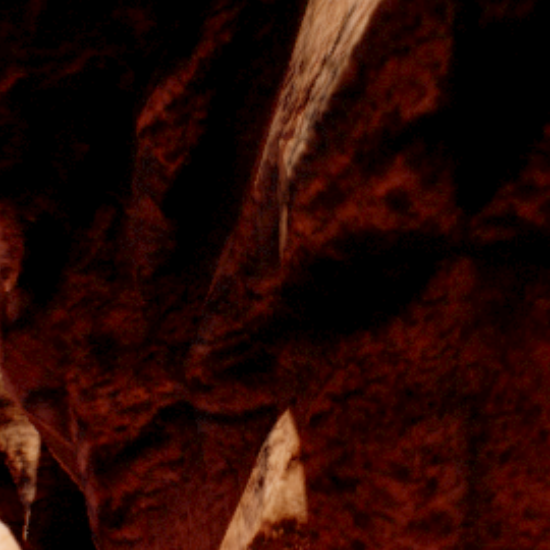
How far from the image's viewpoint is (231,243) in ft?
13.0

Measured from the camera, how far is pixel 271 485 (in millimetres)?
3246

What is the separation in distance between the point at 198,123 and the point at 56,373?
376 centimetres

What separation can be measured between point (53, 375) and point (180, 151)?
11.6ft

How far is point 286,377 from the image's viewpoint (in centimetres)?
351

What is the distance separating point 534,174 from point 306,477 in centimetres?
170

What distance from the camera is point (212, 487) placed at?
161 inches

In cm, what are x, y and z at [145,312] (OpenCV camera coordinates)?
(-111, 34, 567)

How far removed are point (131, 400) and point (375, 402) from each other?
9.53 feet

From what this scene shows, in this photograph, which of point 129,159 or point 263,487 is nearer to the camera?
point 263,487

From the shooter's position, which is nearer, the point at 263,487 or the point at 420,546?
the point at 420,546

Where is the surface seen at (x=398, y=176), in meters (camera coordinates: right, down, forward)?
(0.49, -0.38, 2.58)

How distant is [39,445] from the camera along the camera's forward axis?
10.2m

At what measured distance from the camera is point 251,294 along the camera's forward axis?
12.0 ft

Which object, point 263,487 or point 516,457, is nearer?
point 516,457

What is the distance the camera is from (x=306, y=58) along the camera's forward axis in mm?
3066

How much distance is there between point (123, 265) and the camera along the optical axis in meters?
6.11

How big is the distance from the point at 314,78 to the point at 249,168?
1278 millimetres

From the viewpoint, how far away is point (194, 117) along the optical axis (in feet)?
13.6

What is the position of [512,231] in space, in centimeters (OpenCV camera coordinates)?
(102, -18, 279)

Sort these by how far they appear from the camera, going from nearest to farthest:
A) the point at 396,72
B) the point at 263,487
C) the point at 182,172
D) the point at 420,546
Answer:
1. the point at 396,72
2. the point at 420,546
3. the point at 263,487
4. the point at 182,172

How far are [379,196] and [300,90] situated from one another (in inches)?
29.0

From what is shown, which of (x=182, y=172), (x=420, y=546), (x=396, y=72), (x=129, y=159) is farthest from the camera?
(x=129, y=159)
